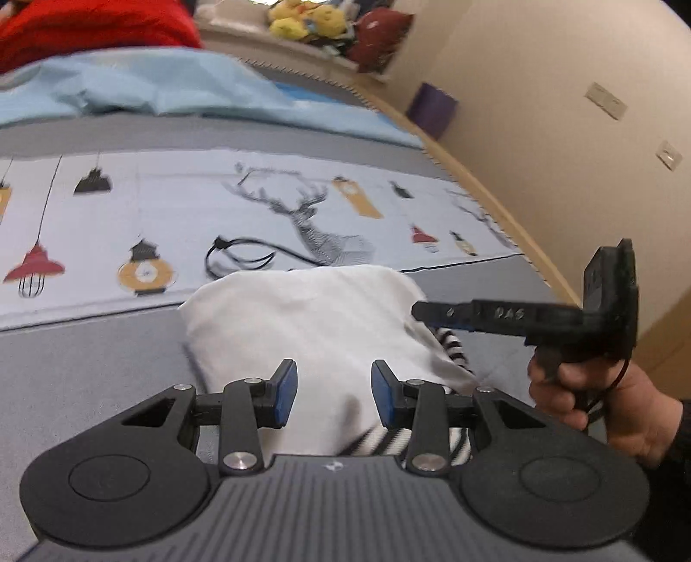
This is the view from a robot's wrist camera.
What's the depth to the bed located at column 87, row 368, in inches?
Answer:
8.1 in
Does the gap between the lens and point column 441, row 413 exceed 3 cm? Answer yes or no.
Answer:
yes
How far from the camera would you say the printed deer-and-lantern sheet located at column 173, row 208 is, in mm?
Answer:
370 mm
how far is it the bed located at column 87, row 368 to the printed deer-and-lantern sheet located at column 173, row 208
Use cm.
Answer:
23.9 cm
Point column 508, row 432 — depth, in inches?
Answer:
2.6 in
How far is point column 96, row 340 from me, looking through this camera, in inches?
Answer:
8.9 in
